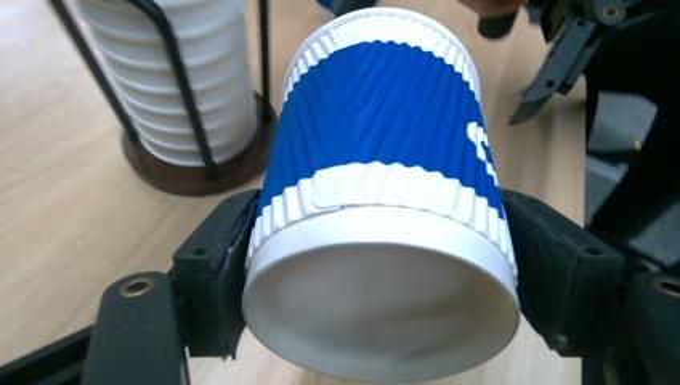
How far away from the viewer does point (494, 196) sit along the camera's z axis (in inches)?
2.82

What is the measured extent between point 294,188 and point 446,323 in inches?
1.65

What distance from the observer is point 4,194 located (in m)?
0.212

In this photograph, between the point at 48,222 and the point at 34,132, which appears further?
the point at 34,132

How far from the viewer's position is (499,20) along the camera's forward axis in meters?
0.219

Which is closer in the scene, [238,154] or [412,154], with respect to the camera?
[412,154]

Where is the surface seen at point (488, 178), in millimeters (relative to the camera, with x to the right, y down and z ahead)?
(31, -3, 73)

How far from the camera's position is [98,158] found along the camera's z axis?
0.236m

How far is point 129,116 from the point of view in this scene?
0.220 m

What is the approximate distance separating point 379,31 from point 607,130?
1466 millimetres

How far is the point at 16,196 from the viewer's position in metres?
0.212

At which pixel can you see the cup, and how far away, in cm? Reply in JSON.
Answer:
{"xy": [385, 161], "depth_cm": 6.5}

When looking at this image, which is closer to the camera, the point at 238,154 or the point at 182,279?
the point at 182,279

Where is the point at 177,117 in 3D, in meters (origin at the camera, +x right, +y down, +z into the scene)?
(-0.092, -0.042, 0.194)

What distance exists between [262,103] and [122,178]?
10.8 cm

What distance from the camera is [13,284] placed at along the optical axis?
0.603ft

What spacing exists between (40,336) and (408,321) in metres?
0.196

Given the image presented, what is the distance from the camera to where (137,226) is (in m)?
0.211
